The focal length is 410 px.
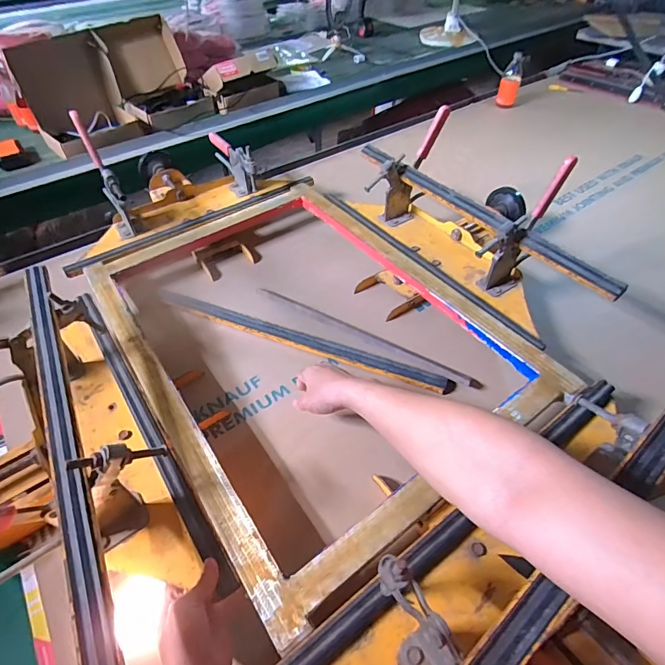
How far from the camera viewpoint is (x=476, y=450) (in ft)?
1.123

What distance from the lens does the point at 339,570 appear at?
46.0cm

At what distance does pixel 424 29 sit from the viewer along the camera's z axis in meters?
2.198

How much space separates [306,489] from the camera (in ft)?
1.958

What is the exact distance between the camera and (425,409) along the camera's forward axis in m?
0.402

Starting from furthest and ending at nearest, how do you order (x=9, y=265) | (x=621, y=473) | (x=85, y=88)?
(x=85, y=88) → (x=9, y=265) → (x=621, y=473)

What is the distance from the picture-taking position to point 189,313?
2.705 ft

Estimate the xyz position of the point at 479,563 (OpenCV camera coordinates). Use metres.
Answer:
(0.170, 0.266, 0.473)

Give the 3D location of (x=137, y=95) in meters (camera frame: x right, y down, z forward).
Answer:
(-0.753, -0.914, 1.581)

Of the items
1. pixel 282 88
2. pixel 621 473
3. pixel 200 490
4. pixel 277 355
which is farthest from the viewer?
pixel 282 88

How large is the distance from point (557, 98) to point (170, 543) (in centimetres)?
192.6

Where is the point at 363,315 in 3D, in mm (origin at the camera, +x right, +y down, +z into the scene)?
(62, -35, 830)

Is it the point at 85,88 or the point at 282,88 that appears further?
the point at 282,88

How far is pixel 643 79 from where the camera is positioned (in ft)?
4.529

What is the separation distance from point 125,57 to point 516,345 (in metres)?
1.744

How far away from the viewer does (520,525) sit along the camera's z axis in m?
0.297

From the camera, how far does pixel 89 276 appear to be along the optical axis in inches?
31.87

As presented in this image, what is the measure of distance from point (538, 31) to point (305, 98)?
4.347ft

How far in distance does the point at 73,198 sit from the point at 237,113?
1147 millimetres

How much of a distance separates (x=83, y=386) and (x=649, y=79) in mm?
1862

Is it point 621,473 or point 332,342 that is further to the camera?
point 332,342

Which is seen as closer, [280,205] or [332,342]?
[332,342]

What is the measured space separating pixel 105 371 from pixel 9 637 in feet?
1.163
